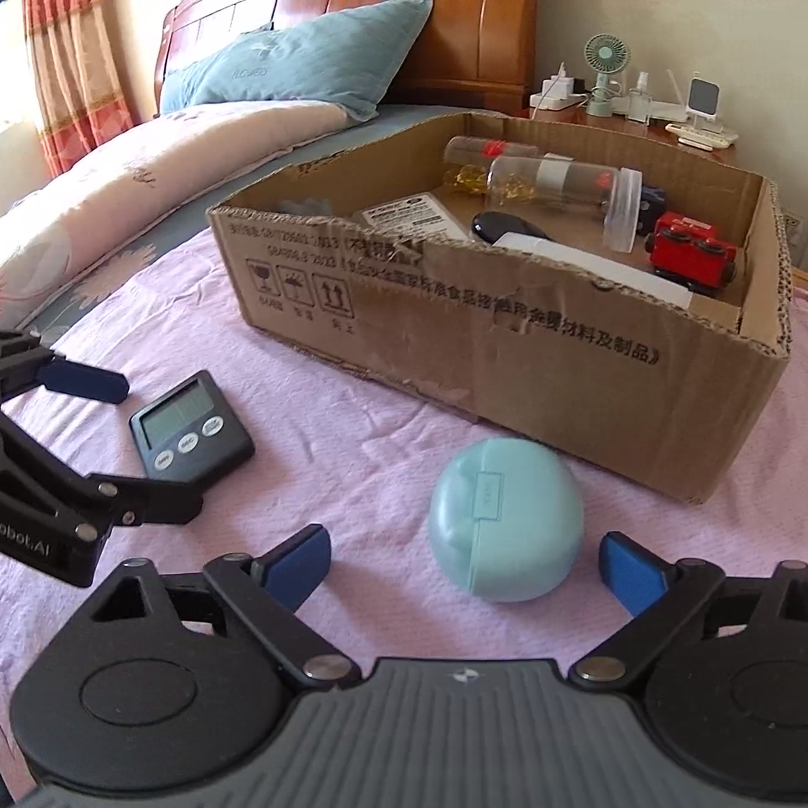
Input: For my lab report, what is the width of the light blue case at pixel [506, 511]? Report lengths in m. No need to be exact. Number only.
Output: 0.04
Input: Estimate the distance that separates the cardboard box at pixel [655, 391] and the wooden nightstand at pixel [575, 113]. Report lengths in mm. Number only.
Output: 1003
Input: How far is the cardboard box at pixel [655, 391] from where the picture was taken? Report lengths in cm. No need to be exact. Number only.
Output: 13
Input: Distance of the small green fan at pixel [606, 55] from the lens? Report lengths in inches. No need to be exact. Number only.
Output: 29
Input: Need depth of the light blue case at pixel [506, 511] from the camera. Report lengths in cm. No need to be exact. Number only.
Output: 12
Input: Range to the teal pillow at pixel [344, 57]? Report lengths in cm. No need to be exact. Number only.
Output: 77
